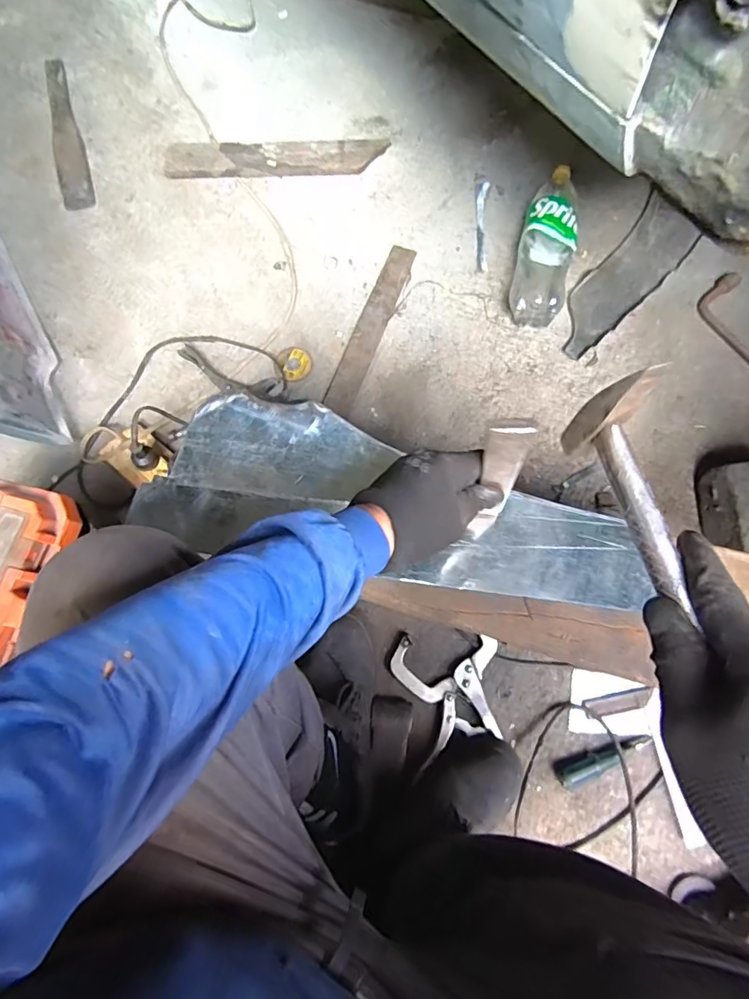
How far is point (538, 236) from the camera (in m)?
0.865
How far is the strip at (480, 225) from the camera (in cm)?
96.0
